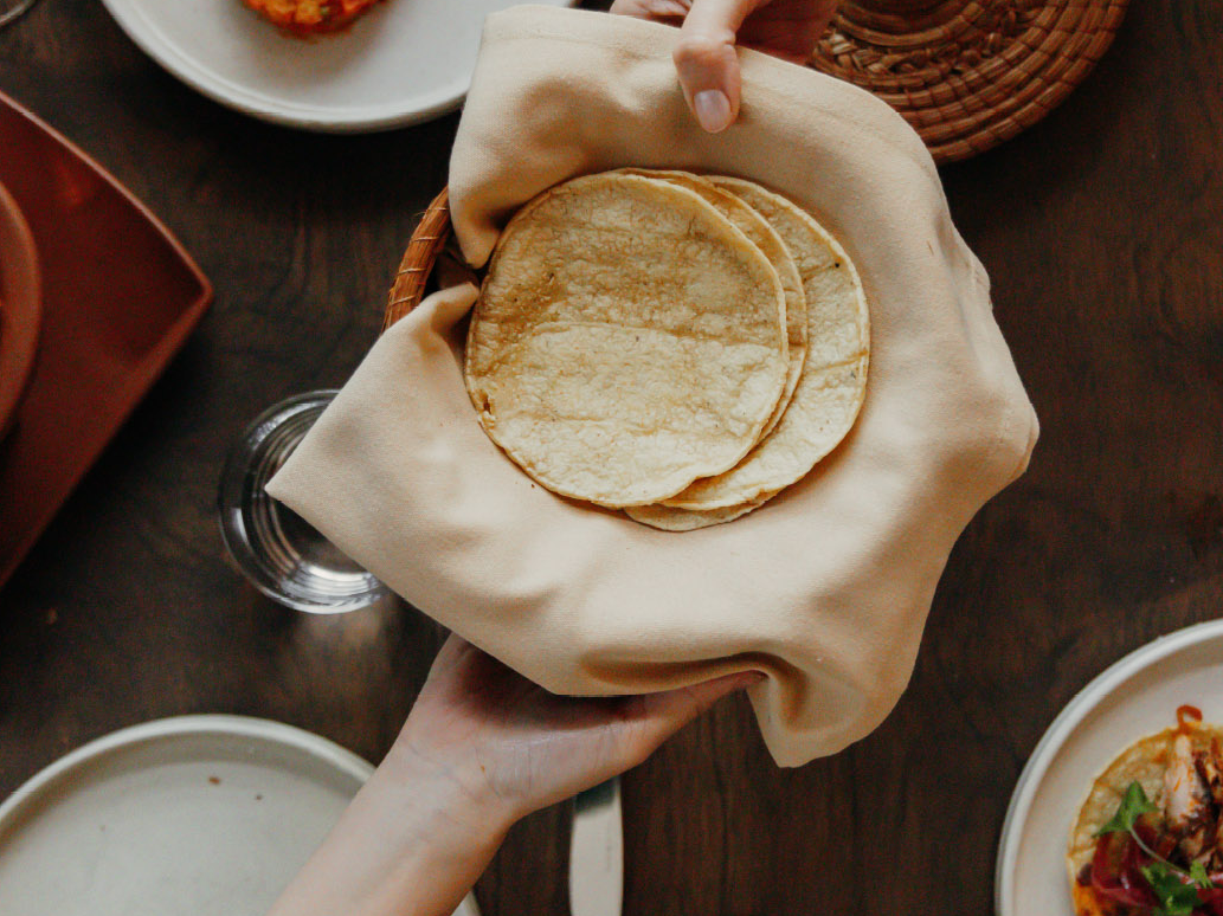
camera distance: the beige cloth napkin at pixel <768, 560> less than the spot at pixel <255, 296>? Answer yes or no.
Yes.

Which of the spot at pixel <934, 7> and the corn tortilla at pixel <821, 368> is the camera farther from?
The spot at pixel <934, 7>.

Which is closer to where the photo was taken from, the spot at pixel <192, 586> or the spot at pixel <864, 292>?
The spot at pixel <864, 292>.

